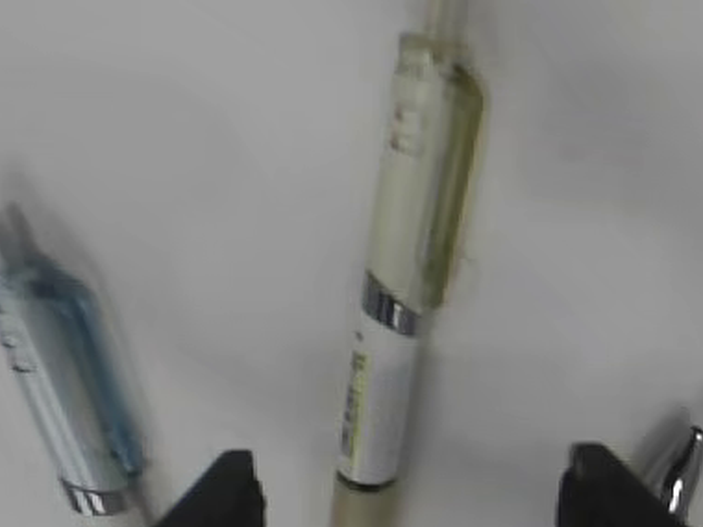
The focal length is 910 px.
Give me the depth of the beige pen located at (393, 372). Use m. ~0.164 meters
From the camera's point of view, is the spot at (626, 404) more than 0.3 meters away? No
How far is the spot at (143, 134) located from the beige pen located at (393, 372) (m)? ~0.062 meters
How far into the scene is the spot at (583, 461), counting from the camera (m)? ~0.111 meters
